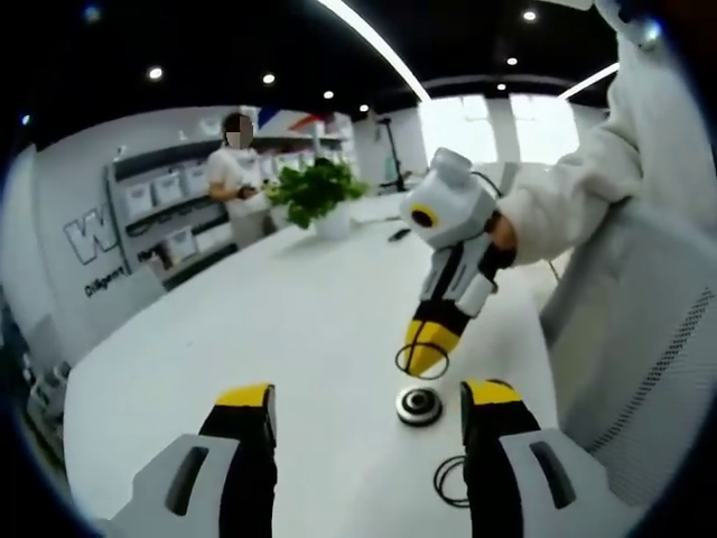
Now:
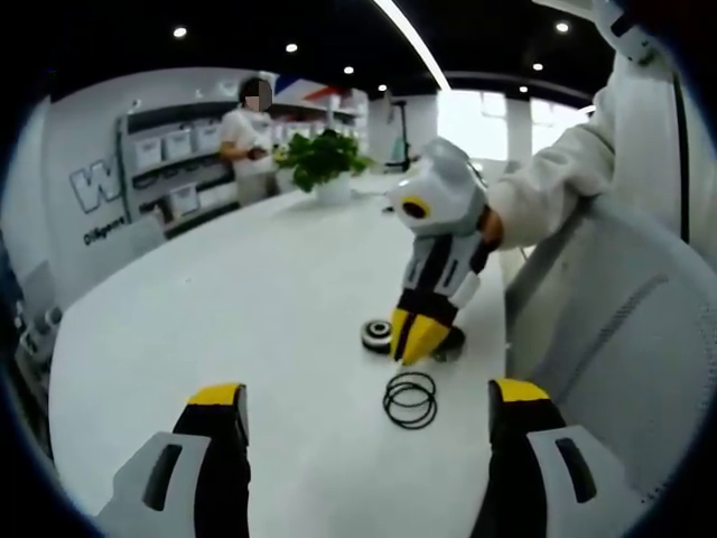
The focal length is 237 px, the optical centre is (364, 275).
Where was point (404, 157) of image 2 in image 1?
[397, 175]
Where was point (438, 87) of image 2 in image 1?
[418, 99]
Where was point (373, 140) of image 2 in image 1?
[363, 163]
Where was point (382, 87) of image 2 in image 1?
[364, 108]
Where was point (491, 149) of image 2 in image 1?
[480, 153]
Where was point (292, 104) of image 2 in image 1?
[277, 136]
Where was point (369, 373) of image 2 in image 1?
[411, 447]
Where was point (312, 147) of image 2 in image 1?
[304, 180]
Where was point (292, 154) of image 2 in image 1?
[284, 189]
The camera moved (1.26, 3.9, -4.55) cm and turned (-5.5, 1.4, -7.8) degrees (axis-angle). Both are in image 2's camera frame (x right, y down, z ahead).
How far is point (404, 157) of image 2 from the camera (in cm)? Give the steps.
Match in image 1: (397, 175)
Lens distortion: too large to triangulate
Depth: about 202.6 cm
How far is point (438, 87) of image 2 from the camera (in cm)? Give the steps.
Match in image 1: (418, 99)
Lens distortion: too large to triangulate
Depth: about 381.2 cm
